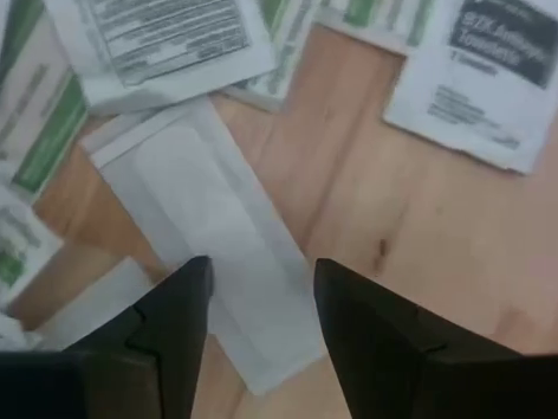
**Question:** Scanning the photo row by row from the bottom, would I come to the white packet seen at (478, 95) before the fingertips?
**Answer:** No.

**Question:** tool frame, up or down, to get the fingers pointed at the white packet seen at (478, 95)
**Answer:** Move up.

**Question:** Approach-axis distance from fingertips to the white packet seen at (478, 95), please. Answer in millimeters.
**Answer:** The white packet seen at (478, 95) is 5mm ahead.

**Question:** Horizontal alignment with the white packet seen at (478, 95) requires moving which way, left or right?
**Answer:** Hmm, right.

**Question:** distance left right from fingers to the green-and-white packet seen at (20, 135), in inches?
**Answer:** Should be 2.1in to the left.

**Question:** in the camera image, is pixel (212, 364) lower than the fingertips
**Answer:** Yes.

